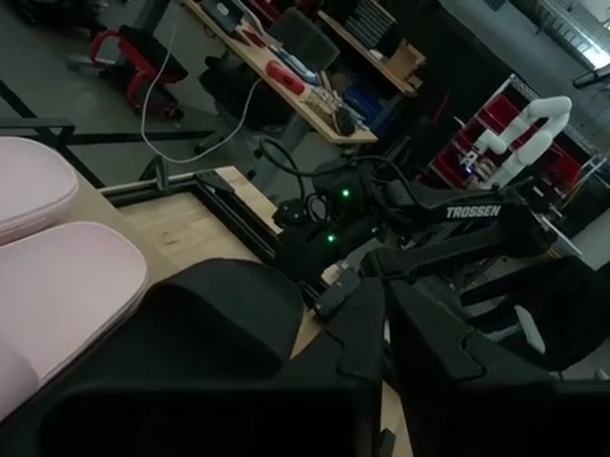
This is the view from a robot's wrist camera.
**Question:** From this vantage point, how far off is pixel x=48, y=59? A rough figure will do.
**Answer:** Around 2.5 m.

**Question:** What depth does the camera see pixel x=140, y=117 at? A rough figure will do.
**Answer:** Around 2.6 m.

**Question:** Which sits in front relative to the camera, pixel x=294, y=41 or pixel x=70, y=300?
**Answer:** Pixel x=70, y=300.

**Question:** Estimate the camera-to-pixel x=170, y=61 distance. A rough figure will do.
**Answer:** Around 2.6 m.

